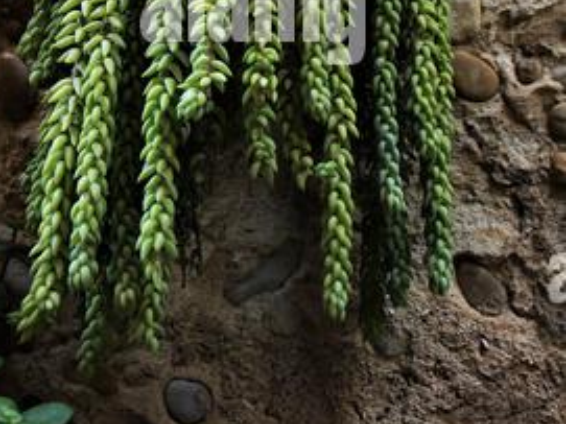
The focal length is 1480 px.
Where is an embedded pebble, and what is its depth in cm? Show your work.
Pixel: (13, 86)
Edge pixels: (5, 51), (19, 120)
Span in the image = sqrt((19 - 5)**2 + (120 - 51)**2) = 70 px
Actual span ~ 5.8 cm
Depth = focal length * actual span / span in the image = 1480 * 5.8 / 70 = 122.6 cm
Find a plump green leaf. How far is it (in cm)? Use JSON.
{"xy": [38, 422], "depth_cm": 98.9}
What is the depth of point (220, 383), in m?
1.12
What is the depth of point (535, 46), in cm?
117.5
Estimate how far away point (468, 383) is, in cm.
110.1
